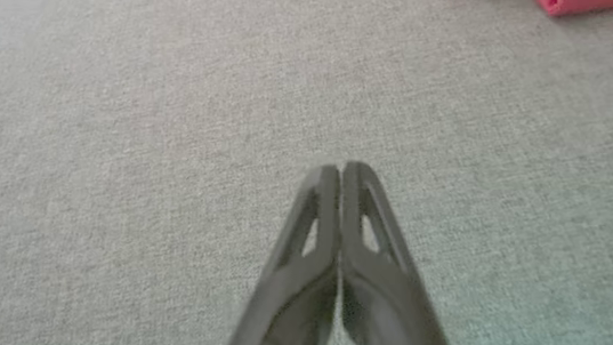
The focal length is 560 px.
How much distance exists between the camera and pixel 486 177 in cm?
17.9

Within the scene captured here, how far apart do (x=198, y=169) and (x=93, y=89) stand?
8.6 cm

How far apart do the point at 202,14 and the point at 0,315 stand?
0.549 feet

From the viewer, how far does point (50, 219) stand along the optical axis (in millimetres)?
213

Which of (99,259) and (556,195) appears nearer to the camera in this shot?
(556,195)

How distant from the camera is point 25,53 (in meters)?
0.309

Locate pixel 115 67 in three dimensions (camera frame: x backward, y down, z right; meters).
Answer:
(-0.270, -0.050, -0.091)

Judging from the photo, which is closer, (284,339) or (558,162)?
(284,339)

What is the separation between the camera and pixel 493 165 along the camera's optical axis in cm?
18.1

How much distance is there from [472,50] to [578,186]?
0.074 metres

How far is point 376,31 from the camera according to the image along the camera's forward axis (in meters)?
0.241

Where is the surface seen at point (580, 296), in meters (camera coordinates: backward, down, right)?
(-0.150, 0.033, 0.074)

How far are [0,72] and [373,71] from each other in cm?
20.4

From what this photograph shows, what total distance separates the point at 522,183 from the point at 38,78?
235mm

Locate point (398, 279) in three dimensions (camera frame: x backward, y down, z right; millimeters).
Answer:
(-76, 14, 12)

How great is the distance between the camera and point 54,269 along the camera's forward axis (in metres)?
0.198

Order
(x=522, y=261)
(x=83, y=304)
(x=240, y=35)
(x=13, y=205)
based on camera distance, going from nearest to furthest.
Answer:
(x=522, y=261)
(x=83, y=304)
(x=13, y=205)
(x=240, y=35)

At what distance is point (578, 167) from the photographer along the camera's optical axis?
0.568ft

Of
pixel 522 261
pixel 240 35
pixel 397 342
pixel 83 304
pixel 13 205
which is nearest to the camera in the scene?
pixel 397 342

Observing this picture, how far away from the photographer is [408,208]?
0.584ft

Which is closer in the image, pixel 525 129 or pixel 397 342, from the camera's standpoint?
pixel 397 342

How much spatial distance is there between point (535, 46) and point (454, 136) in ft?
0.184

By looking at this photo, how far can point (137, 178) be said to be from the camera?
0.215 metres
